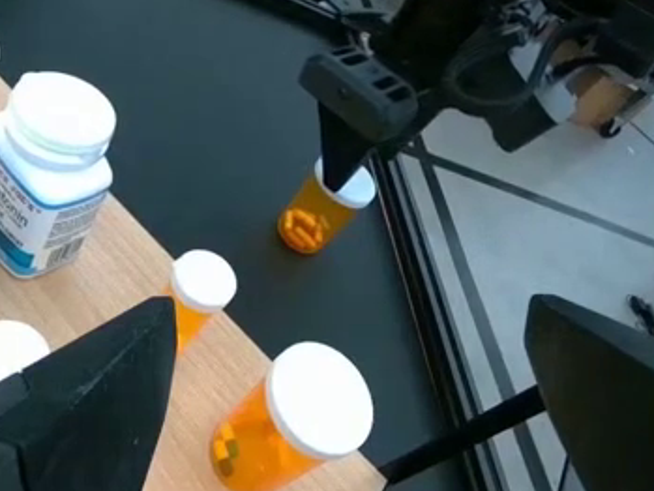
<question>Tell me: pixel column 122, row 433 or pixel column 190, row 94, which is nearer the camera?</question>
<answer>Pixel column 122, row 433.</answer>
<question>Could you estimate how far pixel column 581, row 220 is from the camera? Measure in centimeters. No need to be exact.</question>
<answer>289 centimeters.</answer>
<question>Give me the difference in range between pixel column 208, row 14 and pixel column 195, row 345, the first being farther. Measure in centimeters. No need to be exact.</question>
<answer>27 centimeters.</answer>
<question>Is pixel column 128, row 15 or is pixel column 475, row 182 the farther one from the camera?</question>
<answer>Pixel column 475, row 182.</answer>
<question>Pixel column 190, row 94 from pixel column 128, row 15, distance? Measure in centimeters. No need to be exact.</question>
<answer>9 centimeters.</answer>
